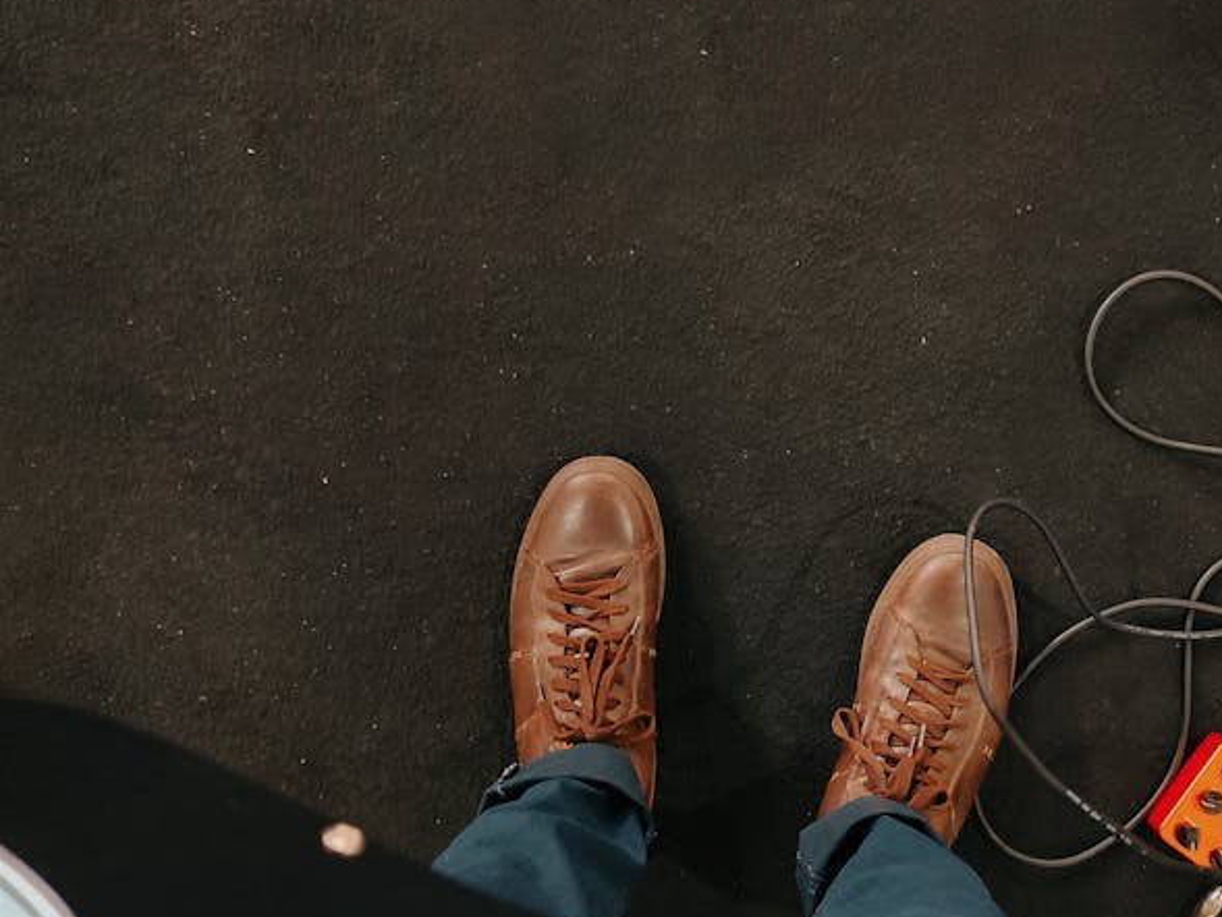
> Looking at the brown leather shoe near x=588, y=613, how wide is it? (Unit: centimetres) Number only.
9.9
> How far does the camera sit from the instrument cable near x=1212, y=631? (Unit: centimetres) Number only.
178.8
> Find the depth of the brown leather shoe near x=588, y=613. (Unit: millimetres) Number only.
1742
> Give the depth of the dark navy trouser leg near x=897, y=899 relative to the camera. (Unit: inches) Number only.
63.3
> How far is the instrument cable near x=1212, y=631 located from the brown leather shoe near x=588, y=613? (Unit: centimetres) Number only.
43.4
